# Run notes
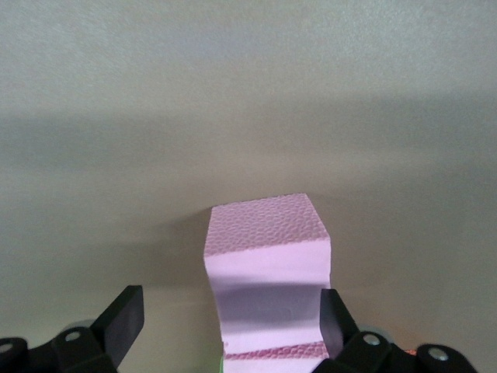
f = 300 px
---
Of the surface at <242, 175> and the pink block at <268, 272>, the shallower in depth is the pink block at <268, 272>.
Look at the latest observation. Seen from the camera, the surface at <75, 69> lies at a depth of 16.0 centimetres.
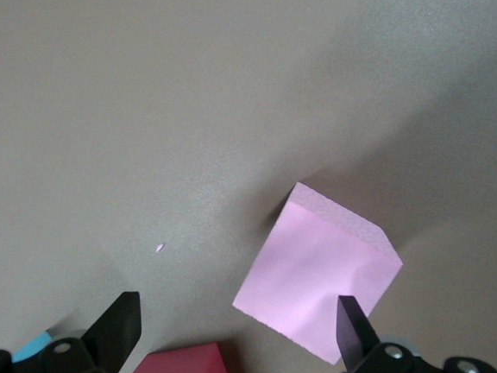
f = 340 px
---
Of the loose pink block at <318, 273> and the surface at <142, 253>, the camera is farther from the surface at <142, 253>.
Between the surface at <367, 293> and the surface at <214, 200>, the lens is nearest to the surface at <367, 293>.
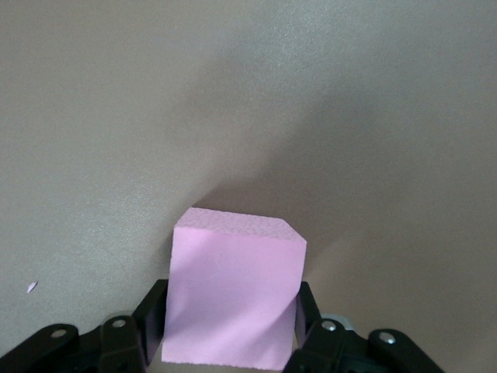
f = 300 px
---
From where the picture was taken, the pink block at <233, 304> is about 13.0 centimetres away.
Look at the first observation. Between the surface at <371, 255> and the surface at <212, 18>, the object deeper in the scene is the surface at <371, 255>.
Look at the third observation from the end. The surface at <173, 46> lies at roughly 15.8 centimetres from the camera.
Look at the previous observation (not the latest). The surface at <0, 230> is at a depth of 26.8 centimetres.
